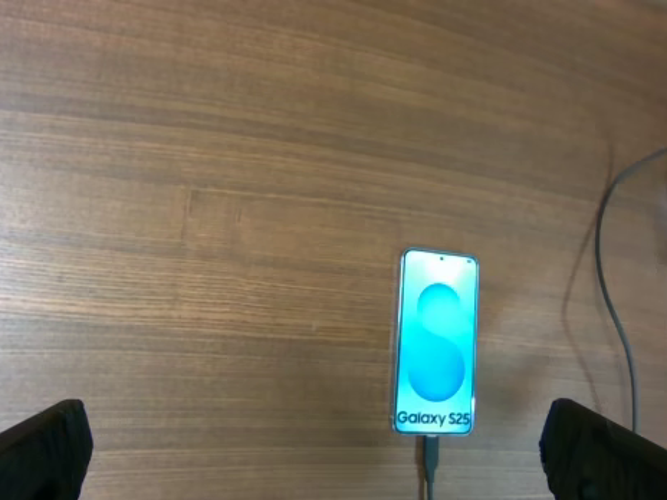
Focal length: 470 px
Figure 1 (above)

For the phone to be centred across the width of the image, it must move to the left.
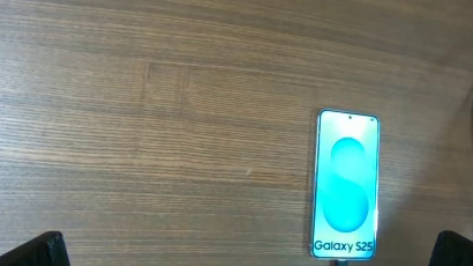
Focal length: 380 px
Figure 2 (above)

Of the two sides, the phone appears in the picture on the right.
